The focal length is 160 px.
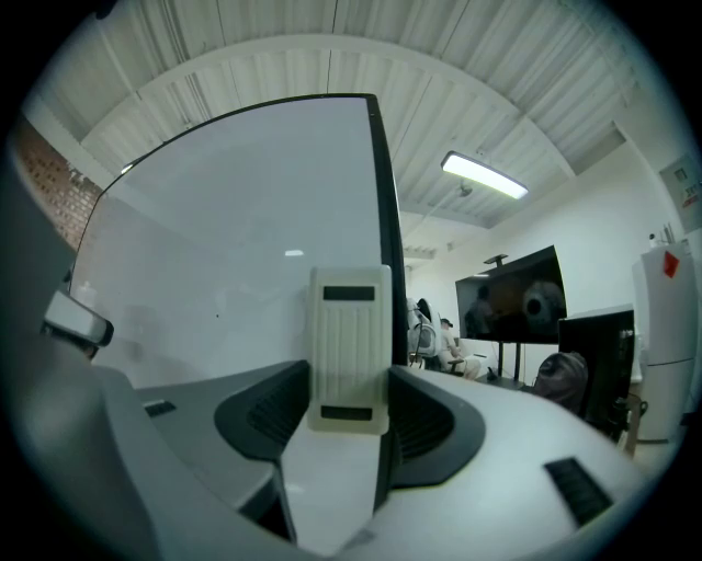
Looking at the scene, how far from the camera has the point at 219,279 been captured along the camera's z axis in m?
0.146

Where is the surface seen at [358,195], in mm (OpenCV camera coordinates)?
(10, -88, 170)

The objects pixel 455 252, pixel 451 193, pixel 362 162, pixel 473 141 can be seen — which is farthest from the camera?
pixel 455 252

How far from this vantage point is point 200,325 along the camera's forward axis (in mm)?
134

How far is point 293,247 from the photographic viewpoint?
15.5 centimetres

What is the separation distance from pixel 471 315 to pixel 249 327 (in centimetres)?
213.1

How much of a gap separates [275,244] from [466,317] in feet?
7.112

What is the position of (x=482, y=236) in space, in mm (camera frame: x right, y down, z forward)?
(2622, -787, 2702)

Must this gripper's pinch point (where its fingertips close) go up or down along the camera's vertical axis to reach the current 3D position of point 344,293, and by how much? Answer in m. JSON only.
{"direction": "up", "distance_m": 0.042}

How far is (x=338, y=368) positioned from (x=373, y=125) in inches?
12.44

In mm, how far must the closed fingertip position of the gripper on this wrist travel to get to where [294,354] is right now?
49

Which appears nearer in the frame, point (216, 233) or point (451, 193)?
point (216, 233)

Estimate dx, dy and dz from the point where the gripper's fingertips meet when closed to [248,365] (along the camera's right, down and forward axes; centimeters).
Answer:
(-8.5, 2.9, 2.1)

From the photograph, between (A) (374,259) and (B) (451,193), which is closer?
(A) (374,259)

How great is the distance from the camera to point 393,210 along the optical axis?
6.33 inches

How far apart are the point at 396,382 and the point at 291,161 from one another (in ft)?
0.845

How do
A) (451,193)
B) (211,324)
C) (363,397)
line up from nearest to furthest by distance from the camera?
(363,397), (211,324), (451,193)

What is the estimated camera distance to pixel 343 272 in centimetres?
10.5

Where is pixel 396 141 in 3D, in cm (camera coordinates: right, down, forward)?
(48.8, -137.8, 139.0)

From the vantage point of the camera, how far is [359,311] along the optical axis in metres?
0.101

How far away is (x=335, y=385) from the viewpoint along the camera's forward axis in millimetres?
95

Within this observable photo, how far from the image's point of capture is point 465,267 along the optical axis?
308.6 centimetres

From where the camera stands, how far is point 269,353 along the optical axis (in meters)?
0.131

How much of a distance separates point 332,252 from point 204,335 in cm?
15.8

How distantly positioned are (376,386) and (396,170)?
2229 mm

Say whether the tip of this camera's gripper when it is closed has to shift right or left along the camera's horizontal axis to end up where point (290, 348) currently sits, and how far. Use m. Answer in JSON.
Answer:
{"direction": "left", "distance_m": 0.044}
